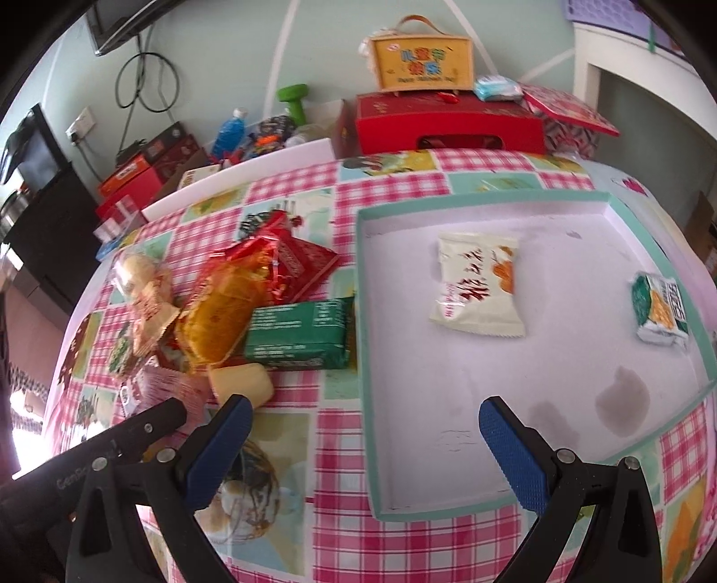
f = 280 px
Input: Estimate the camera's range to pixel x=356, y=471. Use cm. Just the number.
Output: 14.7
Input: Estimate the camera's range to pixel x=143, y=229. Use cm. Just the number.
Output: 36.2
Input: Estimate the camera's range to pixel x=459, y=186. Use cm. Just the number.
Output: 26.4
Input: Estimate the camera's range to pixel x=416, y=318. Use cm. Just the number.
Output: 19.4
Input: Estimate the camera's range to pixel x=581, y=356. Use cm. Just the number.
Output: 14.7
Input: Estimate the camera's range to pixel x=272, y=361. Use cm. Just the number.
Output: 17.7
